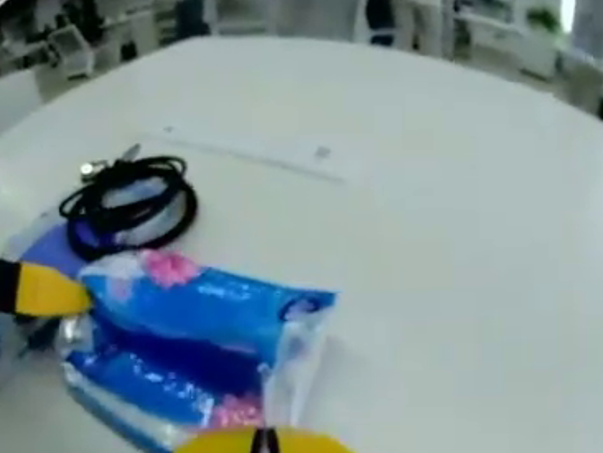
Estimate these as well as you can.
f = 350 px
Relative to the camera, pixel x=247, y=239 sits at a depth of 24 centimetres.
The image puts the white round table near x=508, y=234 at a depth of 25 centimetres.
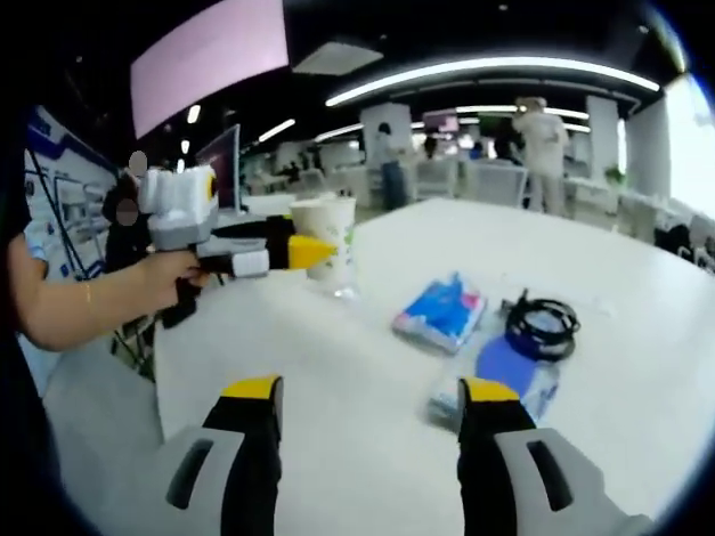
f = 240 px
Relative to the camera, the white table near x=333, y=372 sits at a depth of 27 centimetres.
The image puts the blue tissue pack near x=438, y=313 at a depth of 31 centimetres.
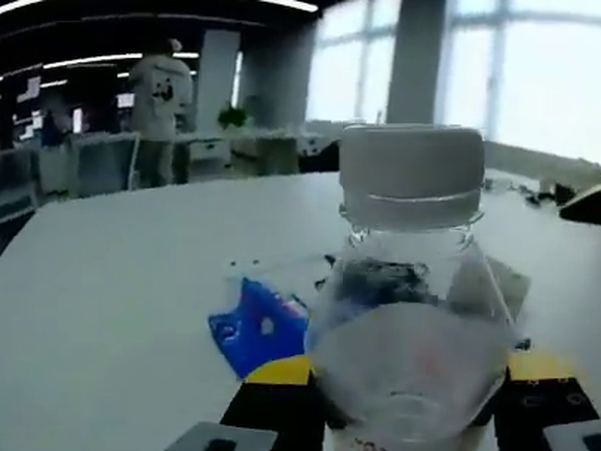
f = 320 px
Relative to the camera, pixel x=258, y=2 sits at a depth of 416 centimetres.
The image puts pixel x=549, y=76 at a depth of 162 centimetres.
